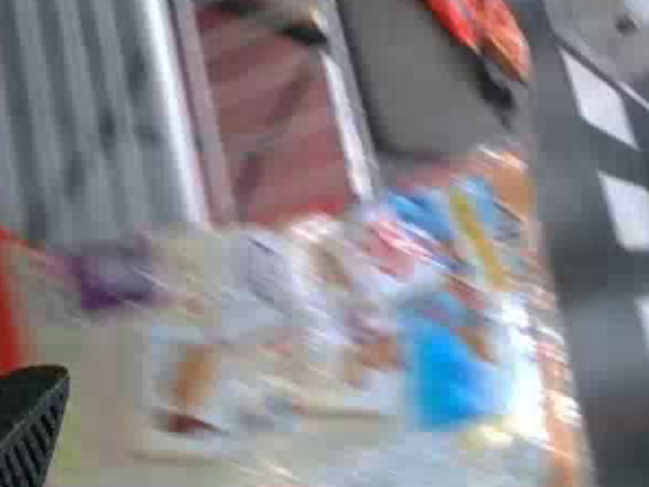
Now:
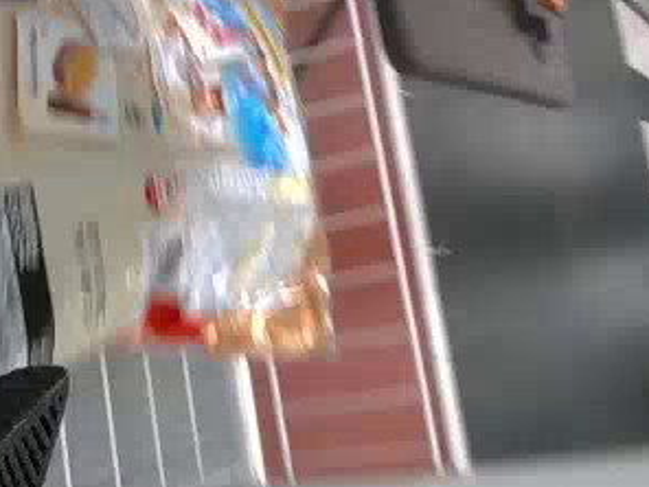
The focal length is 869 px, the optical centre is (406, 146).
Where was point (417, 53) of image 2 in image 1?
[390, 135]
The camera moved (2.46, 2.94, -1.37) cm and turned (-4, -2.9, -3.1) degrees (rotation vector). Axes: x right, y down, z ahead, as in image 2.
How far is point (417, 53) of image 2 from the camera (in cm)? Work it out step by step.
Match in image 1: (390, 135)
Lens distortion: small
Without the rotation = (390, 135) rotated by (4, 2.9, 3.1) degrees = (436, 75)
Parallax in y = 75 - 53 = 22 px
Pixels from centre = 75 - 146 = -71 px
Depth = (focal length * move down - pixels from centre * move ahead) / parallax = (869 * 2.94 - (-71) * (-1.37)) / 22 = (2554.86 - 97.27) / 22 = 2457.59 / 22 = 111.7 cm
